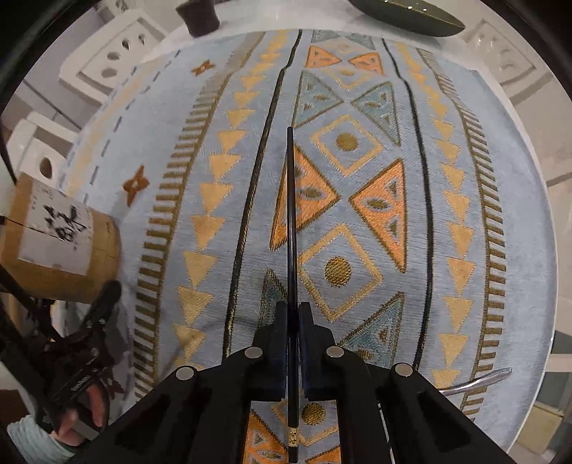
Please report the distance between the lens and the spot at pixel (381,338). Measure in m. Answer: 0.122
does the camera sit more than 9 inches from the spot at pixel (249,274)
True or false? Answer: False.
